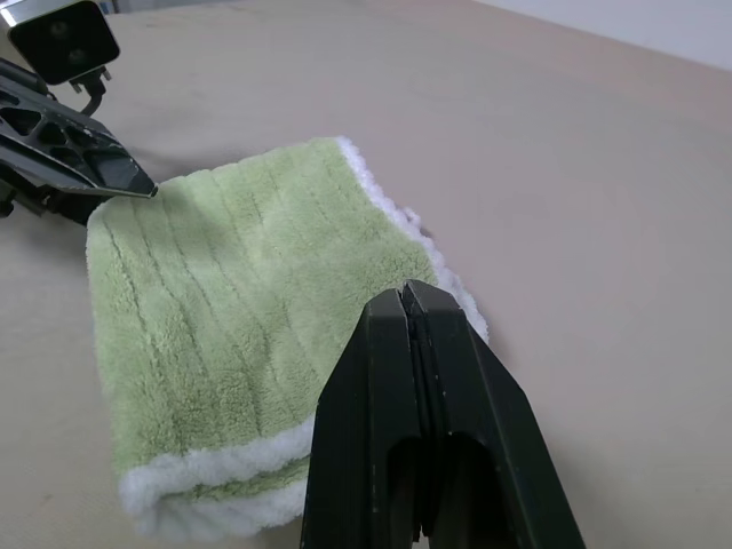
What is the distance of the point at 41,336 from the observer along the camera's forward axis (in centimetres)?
18.9

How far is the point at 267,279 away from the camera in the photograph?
0.536ft

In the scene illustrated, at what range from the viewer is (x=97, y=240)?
0.178 m

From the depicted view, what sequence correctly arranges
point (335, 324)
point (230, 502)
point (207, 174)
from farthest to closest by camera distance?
point (207, 174), point (335, 324), point (230, 502)

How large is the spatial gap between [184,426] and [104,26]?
20.8 cm

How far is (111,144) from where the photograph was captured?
0.174 m

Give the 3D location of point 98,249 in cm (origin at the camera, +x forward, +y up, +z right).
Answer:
(17.4, 0.9, -10.1)

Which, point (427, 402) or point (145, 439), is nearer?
point (427, 402)

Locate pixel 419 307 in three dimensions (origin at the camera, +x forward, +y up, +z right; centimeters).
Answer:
(7.9, -0.6, 1.0)

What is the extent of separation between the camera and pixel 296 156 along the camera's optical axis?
0.717ft

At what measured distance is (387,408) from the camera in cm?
6.1

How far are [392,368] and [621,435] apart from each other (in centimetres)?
13.6

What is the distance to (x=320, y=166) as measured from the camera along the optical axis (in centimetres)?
21.3

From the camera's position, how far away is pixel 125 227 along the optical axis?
18.4cm

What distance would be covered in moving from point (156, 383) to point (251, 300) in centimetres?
4.1

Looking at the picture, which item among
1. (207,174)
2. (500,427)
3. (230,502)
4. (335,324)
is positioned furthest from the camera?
(207,174)

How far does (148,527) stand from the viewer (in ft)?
0.348

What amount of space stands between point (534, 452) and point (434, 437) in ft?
0.043

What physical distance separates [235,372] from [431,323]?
74mm

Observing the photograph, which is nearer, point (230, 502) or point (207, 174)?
point (230, 502)

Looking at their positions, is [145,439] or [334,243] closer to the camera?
[145,439]

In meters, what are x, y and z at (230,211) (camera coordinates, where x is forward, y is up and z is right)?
(0.196, 0.027, -0.056)

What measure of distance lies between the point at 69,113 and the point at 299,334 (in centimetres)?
12.8
